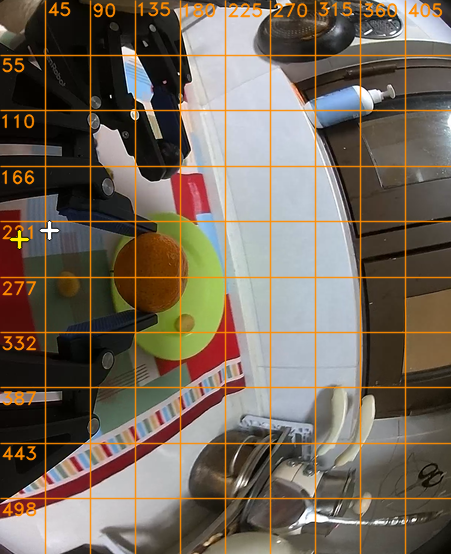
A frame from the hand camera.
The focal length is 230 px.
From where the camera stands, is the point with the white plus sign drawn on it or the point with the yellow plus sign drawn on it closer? The point with the yellow plus sign drawn on it.
